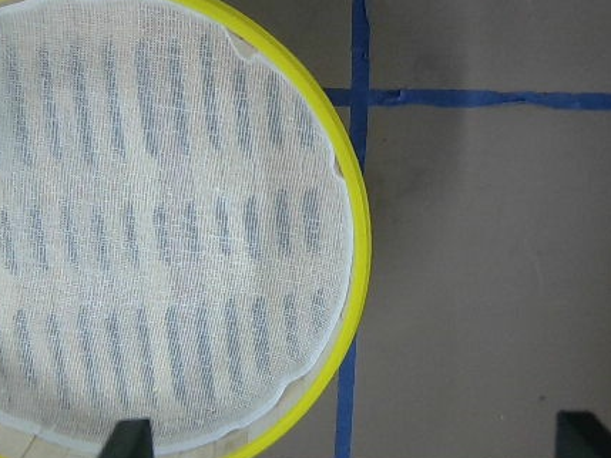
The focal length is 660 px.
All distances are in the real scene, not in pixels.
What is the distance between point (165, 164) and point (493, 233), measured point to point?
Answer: about 200 millimeters
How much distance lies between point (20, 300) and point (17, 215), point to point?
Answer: about 41 millimeters
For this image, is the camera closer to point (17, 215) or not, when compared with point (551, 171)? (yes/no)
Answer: yes
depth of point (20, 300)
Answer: about 309 millimeters
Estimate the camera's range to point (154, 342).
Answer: about 323 millimeters
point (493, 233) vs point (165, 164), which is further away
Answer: point (493, 233)
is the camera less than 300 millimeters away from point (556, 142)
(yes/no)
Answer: no
